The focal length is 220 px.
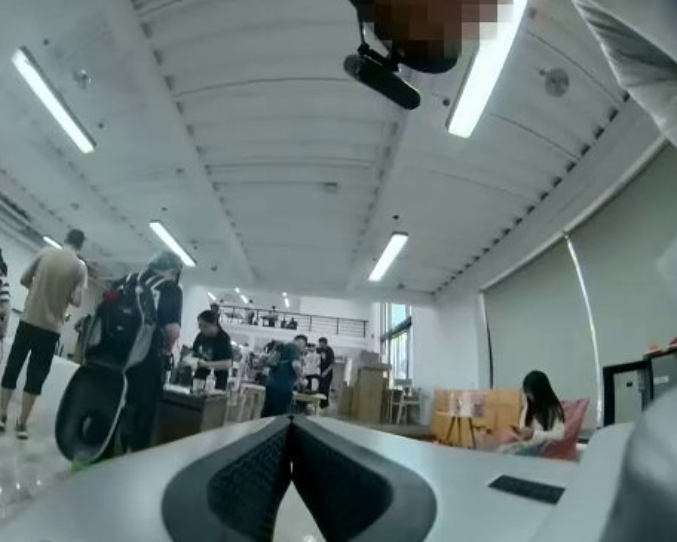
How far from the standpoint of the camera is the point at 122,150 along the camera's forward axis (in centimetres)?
164.3

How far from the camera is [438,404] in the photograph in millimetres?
3642

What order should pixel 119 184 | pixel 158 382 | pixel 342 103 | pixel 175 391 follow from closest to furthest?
1. pixel 158 382
2. pixel 175 391
3. pixel 342 103
4. pixel 119 184

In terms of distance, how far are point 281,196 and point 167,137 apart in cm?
134.7

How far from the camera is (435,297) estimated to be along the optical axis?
4.599 meters

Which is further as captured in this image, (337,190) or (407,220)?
(407,220)

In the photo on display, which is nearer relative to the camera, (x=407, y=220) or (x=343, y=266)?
(x=407, y=220)

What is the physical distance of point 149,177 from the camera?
2036mm

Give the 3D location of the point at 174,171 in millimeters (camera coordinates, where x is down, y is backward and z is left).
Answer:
(-1205, -2049, 1760)

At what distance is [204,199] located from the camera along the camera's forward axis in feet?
7.641

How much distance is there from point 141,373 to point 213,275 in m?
3.587

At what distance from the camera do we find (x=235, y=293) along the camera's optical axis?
4154 millimetres

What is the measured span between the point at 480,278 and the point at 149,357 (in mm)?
4177

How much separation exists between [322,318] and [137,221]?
3.771m

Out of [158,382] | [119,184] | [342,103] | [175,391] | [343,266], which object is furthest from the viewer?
[343,266]

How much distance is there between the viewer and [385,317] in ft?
15.820

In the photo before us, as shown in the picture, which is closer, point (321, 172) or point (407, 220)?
point (321, 172)

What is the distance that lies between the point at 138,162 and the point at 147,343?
2.325 metres

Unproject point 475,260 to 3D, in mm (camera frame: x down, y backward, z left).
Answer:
(-216, -3560, -2233)

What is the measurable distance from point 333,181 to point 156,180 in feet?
6.841

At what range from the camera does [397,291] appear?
4577 millimetres

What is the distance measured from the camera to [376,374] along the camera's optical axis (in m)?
4.529

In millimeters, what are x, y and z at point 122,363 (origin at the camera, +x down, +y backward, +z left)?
(388, -657, 954)
